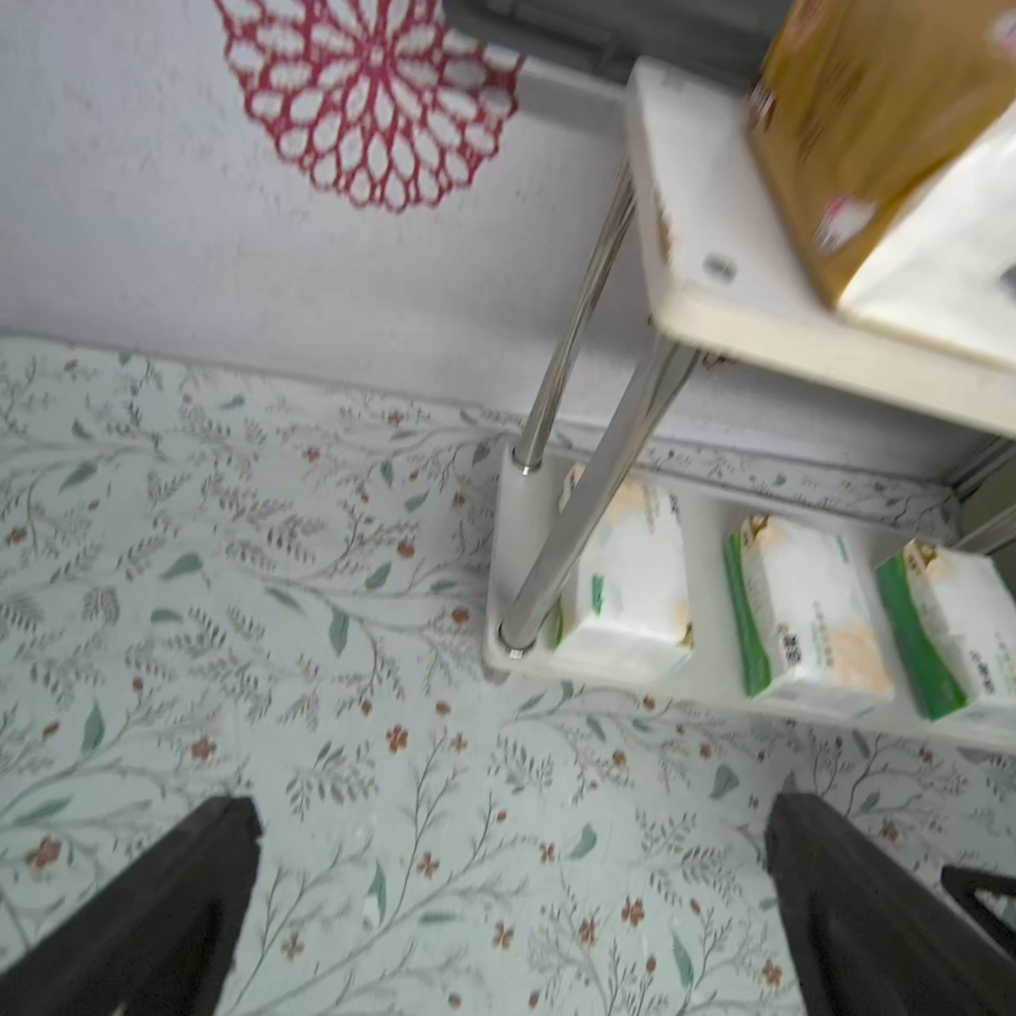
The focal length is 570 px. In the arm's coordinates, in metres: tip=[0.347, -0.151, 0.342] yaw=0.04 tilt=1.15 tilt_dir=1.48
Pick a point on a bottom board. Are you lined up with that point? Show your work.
Bottom board: pixel (709, 564)
Going straight down, the gripper lands at: (378, 935)
Offset right in the image ~ 0.240 m
Offset up in the image ~ 0.246 m
Image right, in the arm's axes = (cos(yaw), sin(yaw)) = (cos(0.04), sin(0.04)) = (0.999, 0.040)
Image up, in the arm's axes = (-sin(yaw), cos(yaw)) = (-0.040, 0.999)
Move = offset right * image right + offset up * image up = 0.240 * (0.999, 0.040) + 0.246 * (-0.040, 0.999) = (0.230, 0.255) m
New position = tip + move = (0.347, -0.151) + (0.230, 0.255) = (0.577, 0.104) m
Length of the move = sqrt(0.230**2 + 0.255**2) = 0.343 m
Lined up (within 0.02 m)? 0.343 >= 0.02, so no
